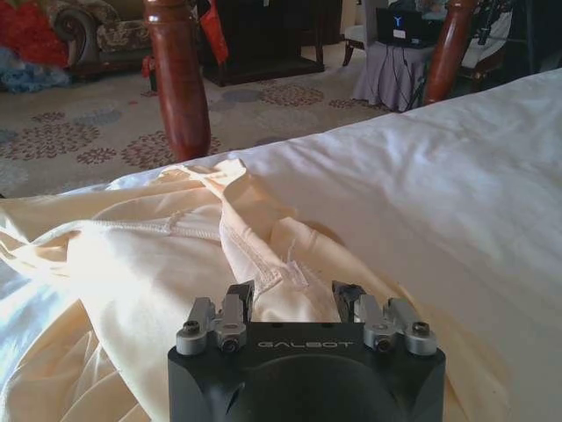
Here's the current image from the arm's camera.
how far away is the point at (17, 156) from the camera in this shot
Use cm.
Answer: 195.0 centimeters
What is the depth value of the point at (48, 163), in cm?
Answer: 188.4 centimeters
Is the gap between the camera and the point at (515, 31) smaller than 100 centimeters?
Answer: no
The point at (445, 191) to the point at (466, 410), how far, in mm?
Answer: 375 millimeters
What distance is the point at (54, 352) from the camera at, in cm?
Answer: 29.7 centimeters
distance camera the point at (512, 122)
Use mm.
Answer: 746 millimeters
